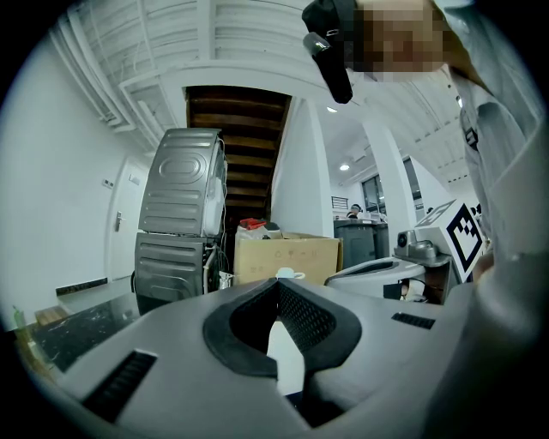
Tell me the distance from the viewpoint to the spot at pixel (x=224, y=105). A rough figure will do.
122 centimeters
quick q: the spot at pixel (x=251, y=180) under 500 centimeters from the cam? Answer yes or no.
yes
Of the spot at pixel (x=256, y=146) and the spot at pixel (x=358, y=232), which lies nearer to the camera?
the spot at pixel (x=358, y=232)
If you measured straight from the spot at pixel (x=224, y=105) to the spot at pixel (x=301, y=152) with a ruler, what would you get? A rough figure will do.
113 centimeters
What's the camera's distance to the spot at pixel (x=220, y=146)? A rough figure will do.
98 centimeters
